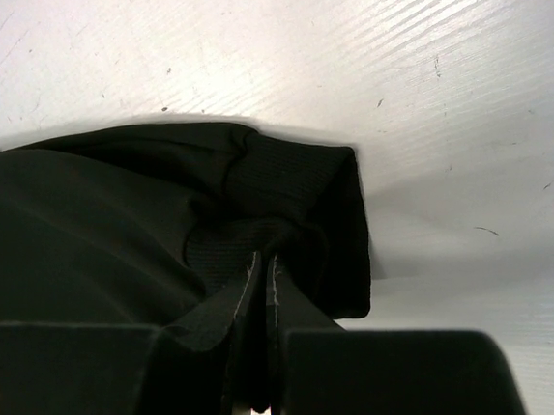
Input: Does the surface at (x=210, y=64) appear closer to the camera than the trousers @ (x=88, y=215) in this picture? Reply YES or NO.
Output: YES
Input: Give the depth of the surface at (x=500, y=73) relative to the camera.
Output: 0.125 meters
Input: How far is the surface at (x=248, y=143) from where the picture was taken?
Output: 0.187 meters
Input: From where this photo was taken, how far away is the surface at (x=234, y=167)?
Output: 0.190 meters
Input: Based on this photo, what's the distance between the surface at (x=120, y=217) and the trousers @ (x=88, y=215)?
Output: 0.032 meters
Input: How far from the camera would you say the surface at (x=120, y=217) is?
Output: 0.229 meters
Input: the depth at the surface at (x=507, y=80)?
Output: 0.124 meters
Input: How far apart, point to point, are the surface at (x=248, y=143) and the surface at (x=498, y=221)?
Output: 0.114 meters
